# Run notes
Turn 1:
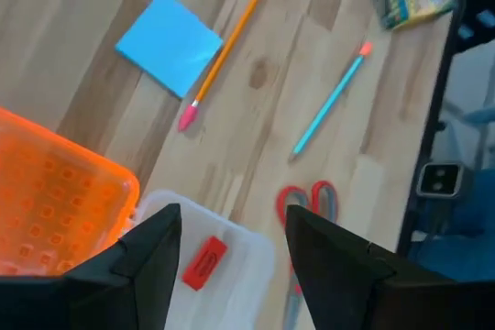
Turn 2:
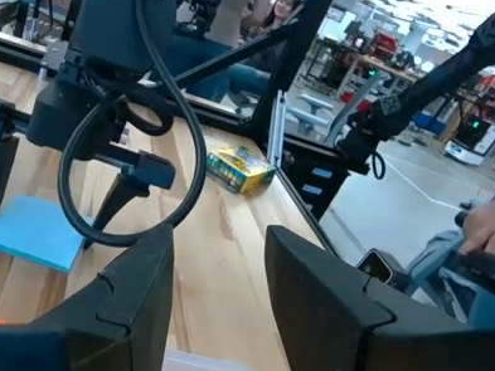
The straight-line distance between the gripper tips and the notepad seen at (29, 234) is 28 cm.
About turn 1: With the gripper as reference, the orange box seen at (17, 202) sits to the left.
